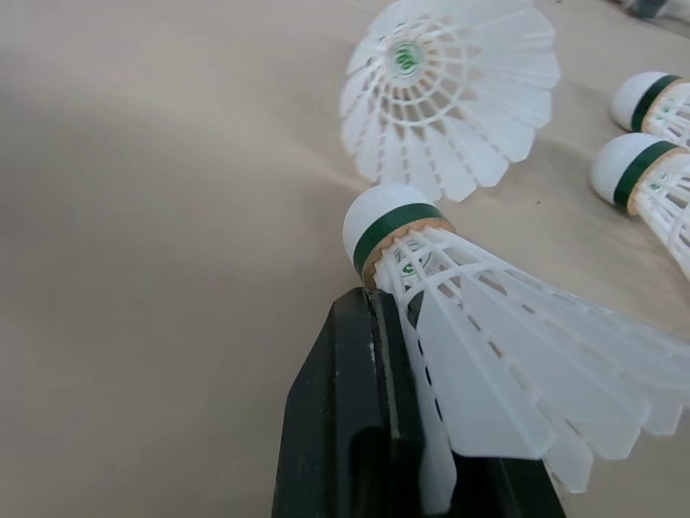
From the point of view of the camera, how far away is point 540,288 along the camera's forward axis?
7.4 centimetres

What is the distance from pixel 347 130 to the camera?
0.479 feet

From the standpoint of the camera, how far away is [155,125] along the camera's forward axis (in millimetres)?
126

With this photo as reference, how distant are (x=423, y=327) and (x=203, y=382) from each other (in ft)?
0.144

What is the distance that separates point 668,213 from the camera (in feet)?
0.457

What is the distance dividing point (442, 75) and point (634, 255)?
92 millimetres

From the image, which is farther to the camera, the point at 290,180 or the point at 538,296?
the point at 290,180

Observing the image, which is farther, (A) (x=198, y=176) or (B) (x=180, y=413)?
(A) (x=198, y=176)

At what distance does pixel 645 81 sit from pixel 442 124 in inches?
4.34

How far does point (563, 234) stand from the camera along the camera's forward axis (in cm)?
14.0

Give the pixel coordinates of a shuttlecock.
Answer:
(474,357)

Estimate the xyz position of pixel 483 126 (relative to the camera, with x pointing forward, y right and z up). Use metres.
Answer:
(0.154, 0.050, 0.050)

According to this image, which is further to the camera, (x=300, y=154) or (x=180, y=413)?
(x=300, y=154)

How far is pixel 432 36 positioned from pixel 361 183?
0.068 metres

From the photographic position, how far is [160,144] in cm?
12.2

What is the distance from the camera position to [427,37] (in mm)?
154

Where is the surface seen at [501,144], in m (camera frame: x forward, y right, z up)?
(0.153, 0.057, 0.043)

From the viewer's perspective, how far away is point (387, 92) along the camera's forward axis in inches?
6.21
